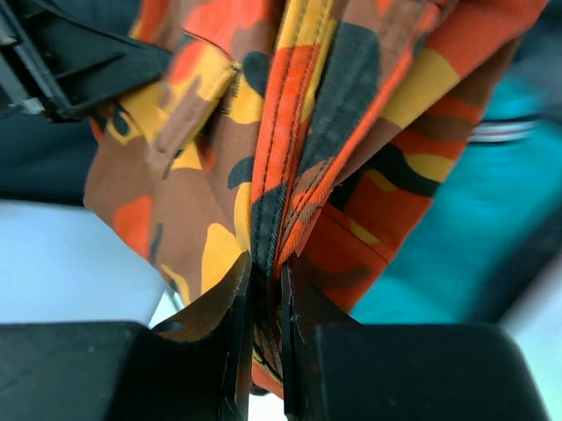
**Depth estimate for the point at (129,267), please. I need it in m.**
About 0.675m

**Where along the depth axis is the point at (102,225), counting from the camera, in m?**
About 0.607m

**Find out if the point at (495,170) is farther than 0.5m from the camera
(Y/N)**
N

**If you stretched a string from the point at (46,363) straight to the point at (15,145), how long would it be, in m?**
About 0.503m

